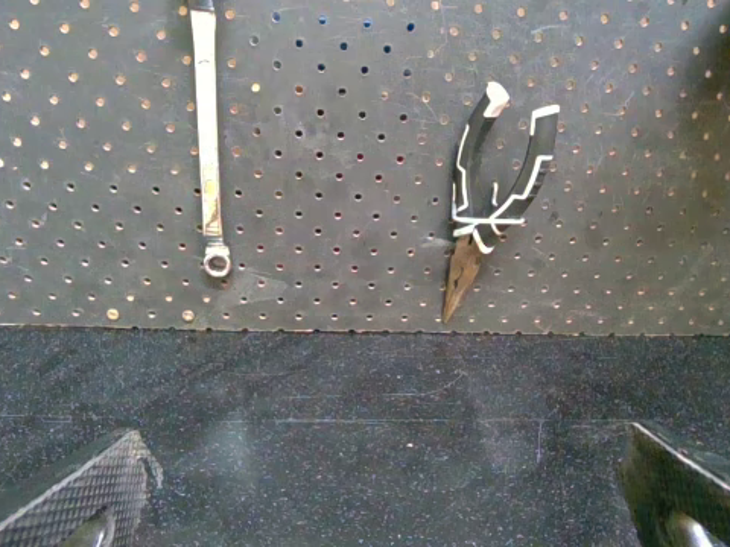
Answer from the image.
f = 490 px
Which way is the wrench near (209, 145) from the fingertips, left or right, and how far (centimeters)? left: 11.5 cm
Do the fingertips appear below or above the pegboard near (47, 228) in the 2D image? below
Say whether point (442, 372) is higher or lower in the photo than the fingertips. higher
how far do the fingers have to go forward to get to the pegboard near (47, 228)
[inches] 8.5 in
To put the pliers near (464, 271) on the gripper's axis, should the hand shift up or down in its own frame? down
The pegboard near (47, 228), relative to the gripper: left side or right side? left
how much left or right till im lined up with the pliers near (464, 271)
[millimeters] right: 51 mm
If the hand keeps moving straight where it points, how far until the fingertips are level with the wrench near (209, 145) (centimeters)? 22.9 cm
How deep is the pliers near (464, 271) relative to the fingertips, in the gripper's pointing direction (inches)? 9.9 in
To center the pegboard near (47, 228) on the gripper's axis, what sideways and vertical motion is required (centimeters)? left: 22.7 cm, down: 4.2 cm
